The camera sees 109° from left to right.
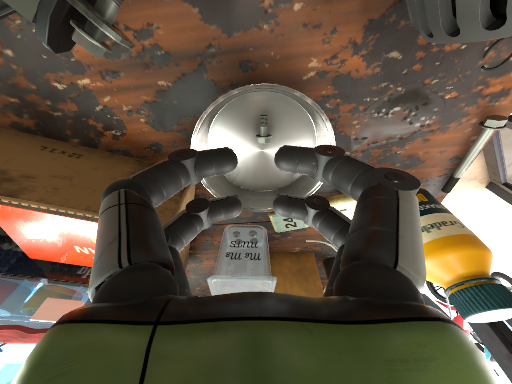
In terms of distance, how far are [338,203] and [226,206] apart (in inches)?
7.82

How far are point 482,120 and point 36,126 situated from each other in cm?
51.0

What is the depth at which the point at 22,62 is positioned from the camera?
17.3 centimetres

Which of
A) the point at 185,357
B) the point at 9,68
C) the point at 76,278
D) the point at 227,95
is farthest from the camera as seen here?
the point at 76,278

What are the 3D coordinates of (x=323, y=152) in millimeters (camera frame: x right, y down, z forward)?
(36, -21, 96)

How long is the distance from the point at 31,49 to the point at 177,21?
14.0 centimetres

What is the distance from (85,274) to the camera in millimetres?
247

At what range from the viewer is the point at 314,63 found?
171 millimetres

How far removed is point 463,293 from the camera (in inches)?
6.45

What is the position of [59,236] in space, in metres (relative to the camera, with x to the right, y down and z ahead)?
(-0.209, 0.047, 0.194)

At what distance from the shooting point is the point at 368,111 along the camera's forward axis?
19.8 cm

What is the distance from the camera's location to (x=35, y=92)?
189 mm

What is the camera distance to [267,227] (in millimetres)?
330

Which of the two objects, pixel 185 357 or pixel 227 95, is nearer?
pixel 185 357

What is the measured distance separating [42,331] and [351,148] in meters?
0.421

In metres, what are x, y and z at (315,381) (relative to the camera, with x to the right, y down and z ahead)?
(0.008, 0.025, 0.024)

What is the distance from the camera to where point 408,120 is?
0.203 metres

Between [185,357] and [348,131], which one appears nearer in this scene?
[185,357]

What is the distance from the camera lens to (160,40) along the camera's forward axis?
161 mm

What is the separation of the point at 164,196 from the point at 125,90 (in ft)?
0.564

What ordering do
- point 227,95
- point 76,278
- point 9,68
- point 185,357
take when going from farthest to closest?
1. point 76,278
2. point 9,68
3. point 227,95
4. point 185,357

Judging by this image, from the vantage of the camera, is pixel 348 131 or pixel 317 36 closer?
pixel 317 36

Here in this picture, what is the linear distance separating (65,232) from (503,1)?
1.168 feet
